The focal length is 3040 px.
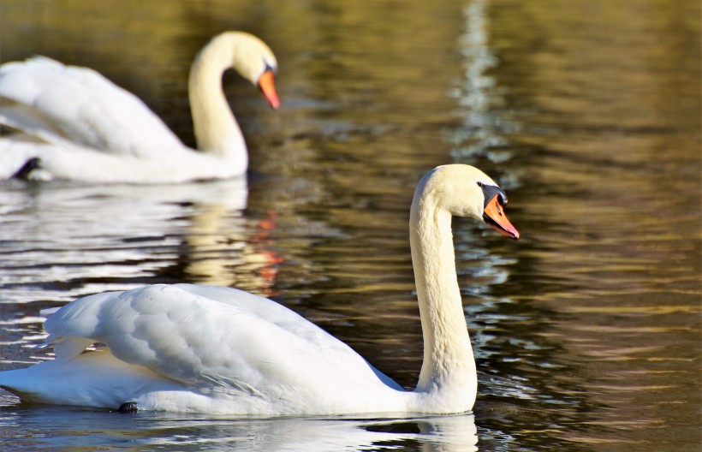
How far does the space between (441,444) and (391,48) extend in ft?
122

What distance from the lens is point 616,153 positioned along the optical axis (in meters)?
30.1

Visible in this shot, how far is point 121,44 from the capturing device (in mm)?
48000

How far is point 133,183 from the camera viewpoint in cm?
2644

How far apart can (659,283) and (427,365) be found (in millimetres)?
6079

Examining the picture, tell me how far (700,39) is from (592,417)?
42056 millimetres

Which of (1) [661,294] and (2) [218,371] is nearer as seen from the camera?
(2) [218,371]

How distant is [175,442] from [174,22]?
1763 inches

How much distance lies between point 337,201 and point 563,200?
74.1 inches

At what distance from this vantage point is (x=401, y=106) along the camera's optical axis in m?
36.4

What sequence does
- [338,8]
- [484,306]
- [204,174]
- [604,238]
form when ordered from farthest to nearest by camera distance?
[338,8], [204,174], [604,238], [484,306]

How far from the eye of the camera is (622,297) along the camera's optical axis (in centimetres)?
1866

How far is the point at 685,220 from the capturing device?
23656 mm

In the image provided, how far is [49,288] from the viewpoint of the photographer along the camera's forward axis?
18156 mm

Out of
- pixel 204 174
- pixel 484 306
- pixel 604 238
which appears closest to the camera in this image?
pixel 484 306

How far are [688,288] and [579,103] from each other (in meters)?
18.4

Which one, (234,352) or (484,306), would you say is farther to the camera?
(484,306)

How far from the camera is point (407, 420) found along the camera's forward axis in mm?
13367

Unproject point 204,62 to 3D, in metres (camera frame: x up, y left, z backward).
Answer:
(1.54, 1.38, -28.56)

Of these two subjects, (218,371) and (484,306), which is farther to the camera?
(484,306)

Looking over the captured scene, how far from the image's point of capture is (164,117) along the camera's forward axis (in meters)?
34.0

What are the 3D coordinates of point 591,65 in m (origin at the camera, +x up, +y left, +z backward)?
(2.41, -3.62, -45.69)

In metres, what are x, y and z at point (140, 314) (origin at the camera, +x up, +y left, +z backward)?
(-0.38, 0.90, -13.03)
